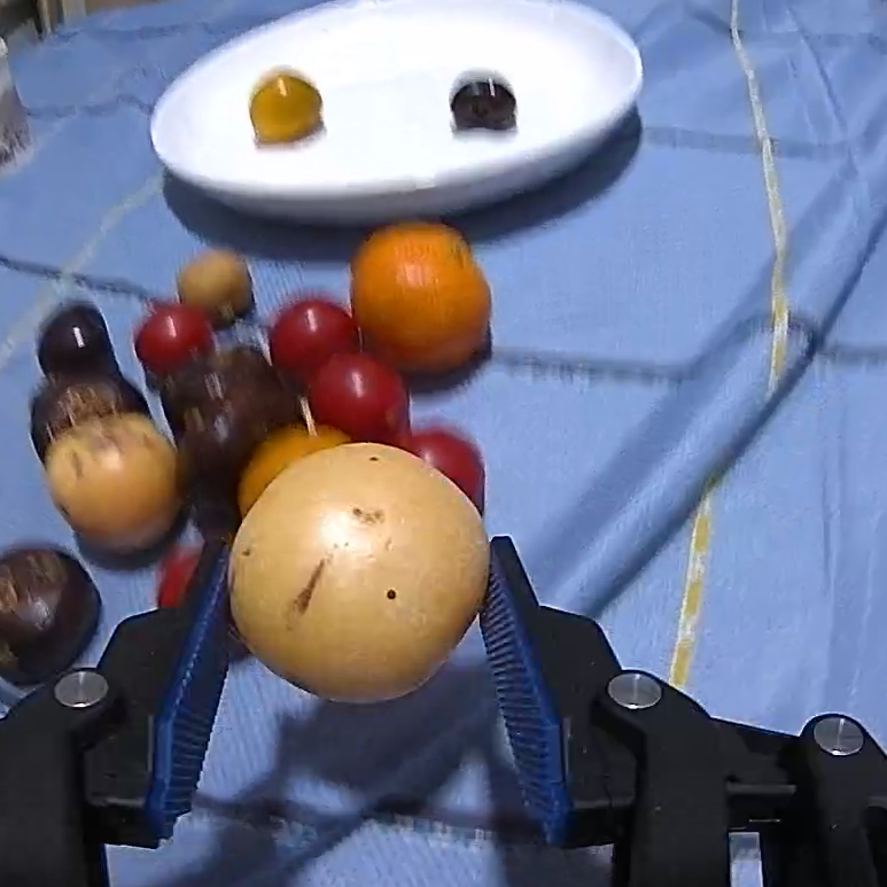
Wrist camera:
which direction in depth does the orange fruit at (417, 282) travel to get to the white plate at (386, 59): farther from the camera or closer to it? Answer in JSON.
Answer:
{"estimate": "farther"}
Is the tan round fruit at (359, 561) over 5 centimeters wide? Answer in JSON.
Answer:
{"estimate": false}
The orange fruit at (417, 282) wider than 9 centimeters? Answer in JSON.
Answer:
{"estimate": false}
The orange fruit at (417, 282) needs to end up where the red tomato at (314, 328) is; how far left/right, up/down and forward/back should it go by the camera's axes? In cm, please. Positive means right and down and forward. Answer in JSON.
Answer:
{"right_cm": -3.2, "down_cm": 1.3, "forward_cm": 1.5}
